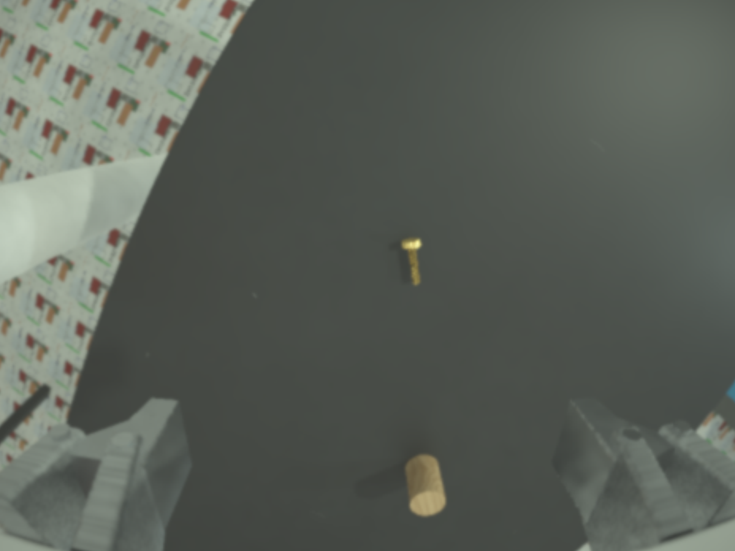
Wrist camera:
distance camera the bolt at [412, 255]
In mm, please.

Maybe 302mm.

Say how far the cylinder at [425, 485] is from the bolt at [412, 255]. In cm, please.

Roughly 17.7cm.

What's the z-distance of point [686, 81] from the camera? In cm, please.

Looks like 27.2cm.

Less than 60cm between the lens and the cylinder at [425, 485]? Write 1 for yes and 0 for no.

1

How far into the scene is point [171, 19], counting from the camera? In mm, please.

It's 969mm away.

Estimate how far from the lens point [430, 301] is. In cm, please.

Close to 32.0cm.

